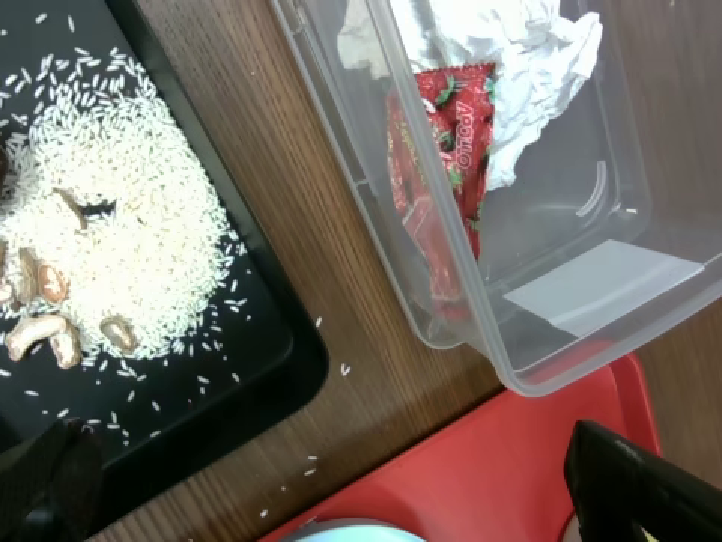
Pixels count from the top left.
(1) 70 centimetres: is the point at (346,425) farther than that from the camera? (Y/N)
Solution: N
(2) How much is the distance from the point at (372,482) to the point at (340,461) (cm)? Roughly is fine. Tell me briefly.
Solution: It comes to 3 centimetres.
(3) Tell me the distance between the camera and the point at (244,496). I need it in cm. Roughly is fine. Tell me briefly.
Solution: Roughly 29 centimetres from the viewpoint.
